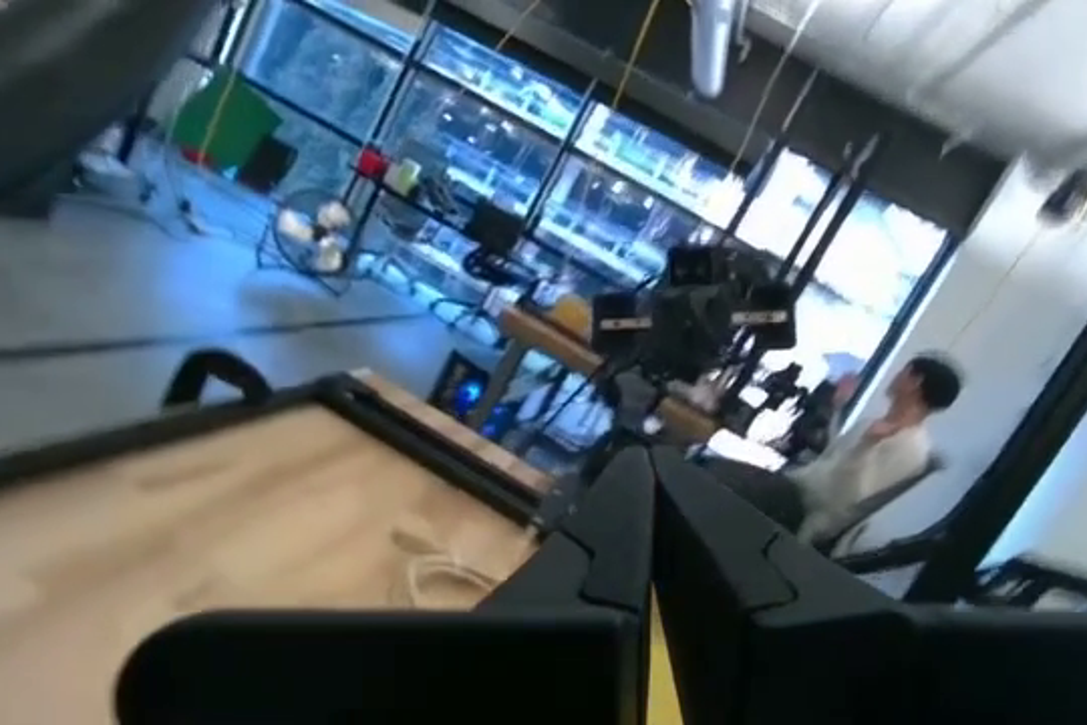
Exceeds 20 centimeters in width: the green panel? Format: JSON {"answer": true}
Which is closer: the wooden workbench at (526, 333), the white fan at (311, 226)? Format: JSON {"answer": "wooden workbench"}
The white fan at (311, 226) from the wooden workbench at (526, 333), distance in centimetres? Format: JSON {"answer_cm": 293.3}
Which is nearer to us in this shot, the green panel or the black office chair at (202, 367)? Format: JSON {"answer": "black office chair"}
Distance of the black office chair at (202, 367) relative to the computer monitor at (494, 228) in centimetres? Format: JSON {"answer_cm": 420.0}
